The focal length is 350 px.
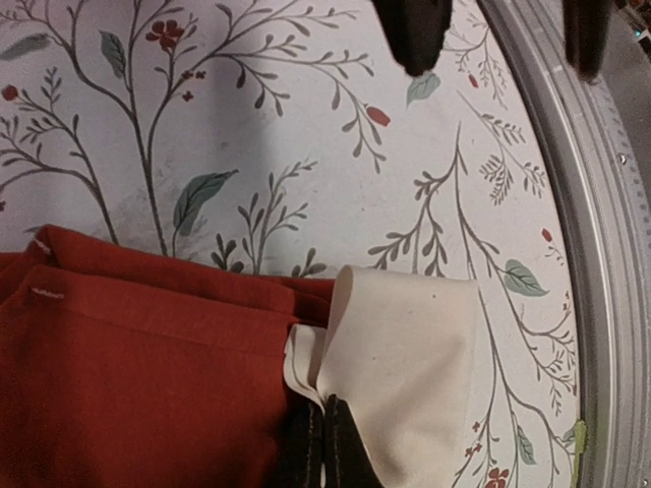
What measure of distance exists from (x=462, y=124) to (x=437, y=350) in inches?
4.19

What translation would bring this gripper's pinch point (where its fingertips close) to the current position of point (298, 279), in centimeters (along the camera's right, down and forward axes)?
(-0.8, -4.0, 1.1)

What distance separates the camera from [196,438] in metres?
0.076

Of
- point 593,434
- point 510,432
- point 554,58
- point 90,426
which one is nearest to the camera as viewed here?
point 90,426

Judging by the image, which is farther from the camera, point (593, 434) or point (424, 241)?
point (593, 434)

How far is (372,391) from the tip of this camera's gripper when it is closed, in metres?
0.017

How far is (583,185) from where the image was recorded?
173 millimetres

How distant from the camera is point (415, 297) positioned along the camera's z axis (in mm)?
90

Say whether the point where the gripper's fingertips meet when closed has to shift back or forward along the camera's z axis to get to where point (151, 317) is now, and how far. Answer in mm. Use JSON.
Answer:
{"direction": "back", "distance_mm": 18}

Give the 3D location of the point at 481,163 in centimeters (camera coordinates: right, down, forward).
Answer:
(7.2, -3.5, 14.4)

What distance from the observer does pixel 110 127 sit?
0.098 meters

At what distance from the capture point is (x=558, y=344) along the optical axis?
0.140m

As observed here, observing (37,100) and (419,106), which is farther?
(419,106)

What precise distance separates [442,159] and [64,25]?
0.171 metres

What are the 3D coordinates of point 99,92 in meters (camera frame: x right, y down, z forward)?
(-0.079, -0.052, 0.098)

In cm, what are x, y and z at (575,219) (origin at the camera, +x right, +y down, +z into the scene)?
(15.8, -1.2, 17.7)

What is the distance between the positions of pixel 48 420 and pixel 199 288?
0.057 meters

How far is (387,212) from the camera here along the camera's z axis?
12.3cm

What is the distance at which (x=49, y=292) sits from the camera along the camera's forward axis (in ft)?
0.217

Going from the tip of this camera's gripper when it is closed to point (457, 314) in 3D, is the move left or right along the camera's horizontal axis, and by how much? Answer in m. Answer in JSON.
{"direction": "right", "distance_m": 0.037}

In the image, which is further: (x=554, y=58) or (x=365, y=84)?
(x=554, y=58)

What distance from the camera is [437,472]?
0.085m

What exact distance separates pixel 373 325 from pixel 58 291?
81 millimetres

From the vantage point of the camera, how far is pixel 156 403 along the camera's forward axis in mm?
74

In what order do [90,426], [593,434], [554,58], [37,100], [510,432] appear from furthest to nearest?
1. [554,58]
2. [593,434]
3. [510,432]
4. [37,100]
5. [90,426]

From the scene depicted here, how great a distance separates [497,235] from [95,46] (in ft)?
0.604
